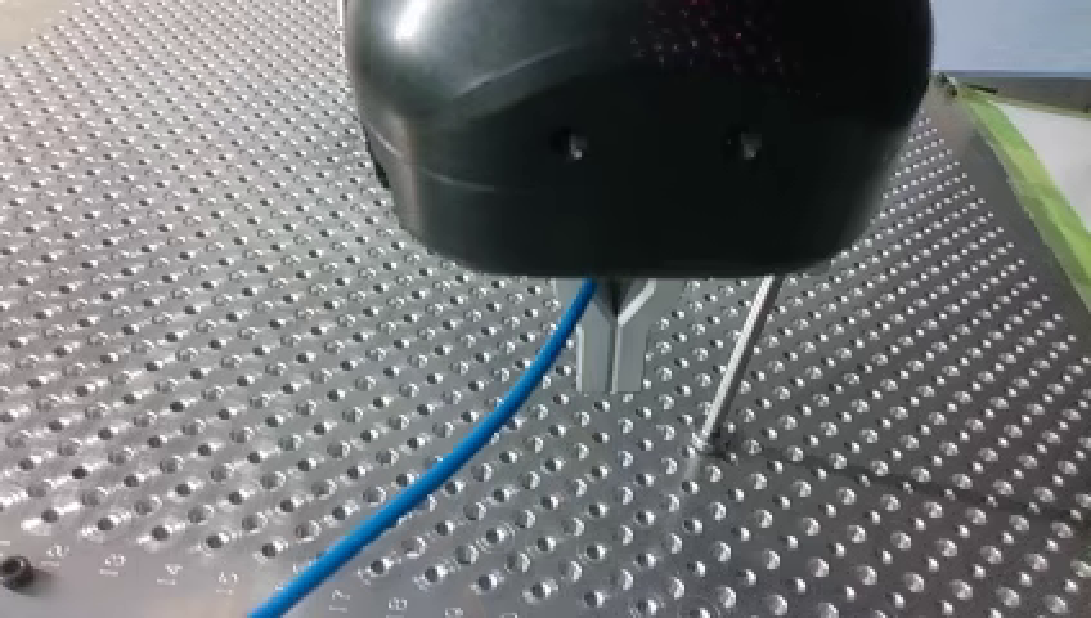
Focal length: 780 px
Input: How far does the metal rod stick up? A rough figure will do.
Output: 9 cm
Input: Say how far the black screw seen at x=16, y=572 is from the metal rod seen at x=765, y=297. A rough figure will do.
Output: 28 cm
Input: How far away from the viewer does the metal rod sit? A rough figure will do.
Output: 30 cm
